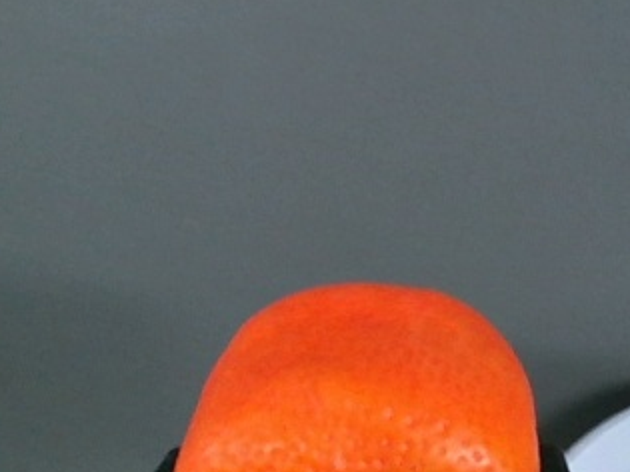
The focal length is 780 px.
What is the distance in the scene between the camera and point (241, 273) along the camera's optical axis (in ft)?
1.334

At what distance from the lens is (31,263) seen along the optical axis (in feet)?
1.369

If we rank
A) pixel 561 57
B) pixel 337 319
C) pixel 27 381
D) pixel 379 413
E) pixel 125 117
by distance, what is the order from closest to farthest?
pixel 379 413
pixel 337 319
pixel 561 57
pixel 125 117
pixel 27 381

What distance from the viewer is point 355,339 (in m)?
0.143

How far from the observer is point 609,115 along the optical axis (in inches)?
14.69

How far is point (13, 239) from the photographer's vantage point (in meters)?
0.416

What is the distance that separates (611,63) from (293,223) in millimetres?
179

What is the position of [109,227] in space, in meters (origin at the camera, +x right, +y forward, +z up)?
(-0.103, 0.410, 0.005)

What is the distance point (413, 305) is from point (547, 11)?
264 mm

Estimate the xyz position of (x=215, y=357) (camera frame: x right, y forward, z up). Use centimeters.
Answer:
(-5.1, 41.7, -6.3)

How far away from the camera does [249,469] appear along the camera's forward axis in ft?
0.420

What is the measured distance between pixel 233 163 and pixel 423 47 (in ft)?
0.364

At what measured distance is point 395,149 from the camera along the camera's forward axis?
387 millimetres

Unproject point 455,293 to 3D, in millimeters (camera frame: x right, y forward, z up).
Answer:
(73, 397, -29)

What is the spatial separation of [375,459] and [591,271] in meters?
0.294

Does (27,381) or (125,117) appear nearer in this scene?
(125,117)

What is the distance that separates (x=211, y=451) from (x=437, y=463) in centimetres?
3.8

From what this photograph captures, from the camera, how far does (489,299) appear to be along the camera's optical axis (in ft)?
1.298

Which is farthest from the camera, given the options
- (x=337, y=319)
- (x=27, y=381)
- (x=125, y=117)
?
(x=27, y=381)

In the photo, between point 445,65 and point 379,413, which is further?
point 445,65

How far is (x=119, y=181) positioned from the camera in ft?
1.328

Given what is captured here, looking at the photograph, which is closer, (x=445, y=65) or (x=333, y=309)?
(x=333, y=309)

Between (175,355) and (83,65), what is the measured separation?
0.153 meters
